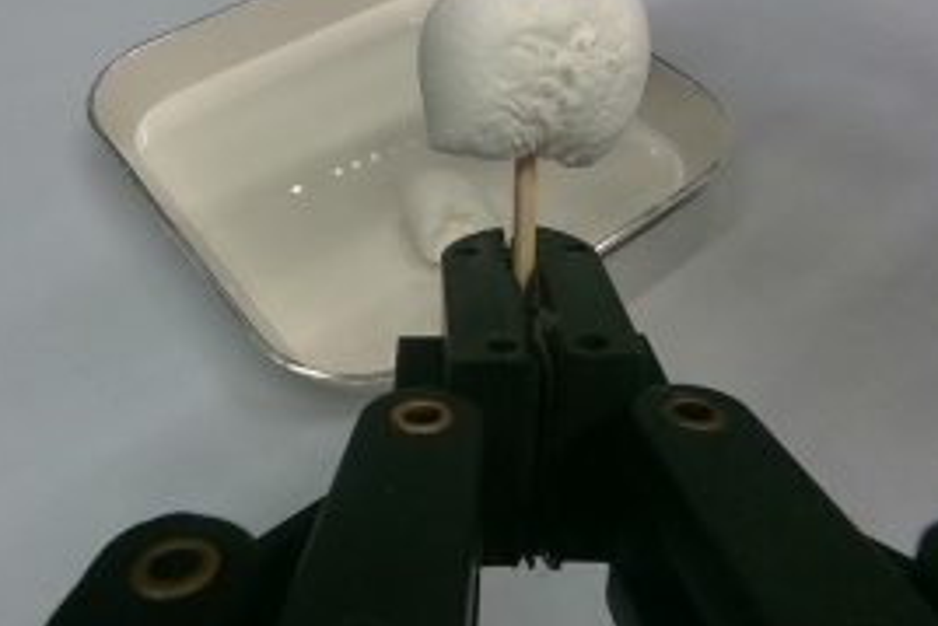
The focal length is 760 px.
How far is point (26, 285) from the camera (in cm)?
20.8
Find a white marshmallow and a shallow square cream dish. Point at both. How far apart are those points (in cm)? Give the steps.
White marshmallow: at (537, 50), depth ≈ 10.0 cm
Shallow square cream dish: at (257, 117), depth ≈ 24.8 cm
Offset across the image ≈ 7.6 cm
Depth offset = 24.8 - 10.0 = 14.8 cm
Total distance = sqrt(offset across the image^2 + depth offset^2) = sqrt(7.6^2 + 14.8^2) = 16.6 cm
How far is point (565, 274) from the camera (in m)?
0.093
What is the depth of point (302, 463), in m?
0.176
